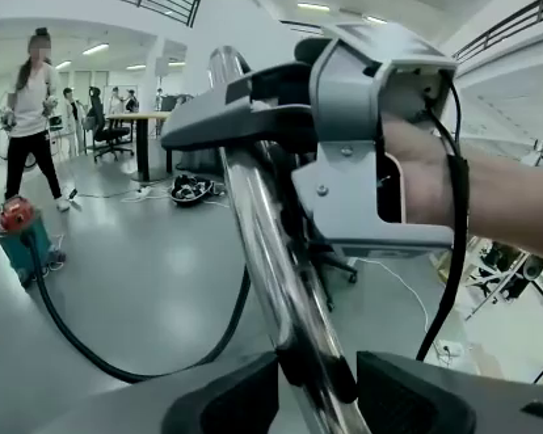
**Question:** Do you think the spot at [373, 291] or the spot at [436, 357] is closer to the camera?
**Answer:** the spot at [436, 357]

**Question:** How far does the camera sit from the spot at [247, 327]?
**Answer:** ~90 cm

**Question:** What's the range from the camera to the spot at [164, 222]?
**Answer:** ~163 cm

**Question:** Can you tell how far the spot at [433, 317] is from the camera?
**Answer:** ~102 cm

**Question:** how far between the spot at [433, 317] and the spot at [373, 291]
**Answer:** ~54 cm

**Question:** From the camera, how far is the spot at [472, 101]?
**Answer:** ~230 cm

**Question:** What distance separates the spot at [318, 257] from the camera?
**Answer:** ~126 cm

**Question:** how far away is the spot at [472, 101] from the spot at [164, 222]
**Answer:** ~492 cm

